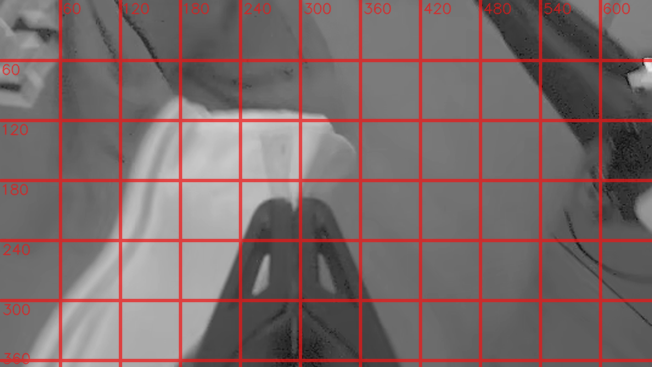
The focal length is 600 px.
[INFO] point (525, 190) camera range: 45.0 centimeters.
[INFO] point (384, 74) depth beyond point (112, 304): 24.7 centimeters.
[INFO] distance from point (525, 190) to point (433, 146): 8.5 centimeters.
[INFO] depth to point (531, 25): 22.3 centimeters.
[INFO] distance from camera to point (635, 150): 22.2 centimeters.
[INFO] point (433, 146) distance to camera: 42.0 centimeters.
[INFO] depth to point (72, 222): 21.3 centimeters.
